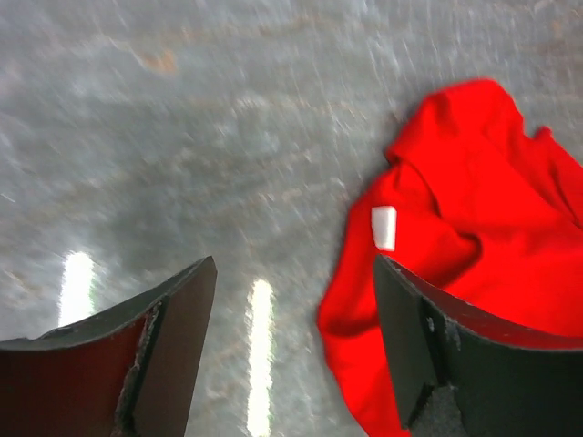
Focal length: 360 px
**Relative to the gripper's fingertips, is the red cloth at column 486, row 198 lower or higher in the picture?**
higher

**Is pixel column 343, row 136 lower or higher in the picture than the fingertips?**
higher

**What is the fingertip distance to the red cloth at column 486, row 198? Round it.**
approx. 8 in

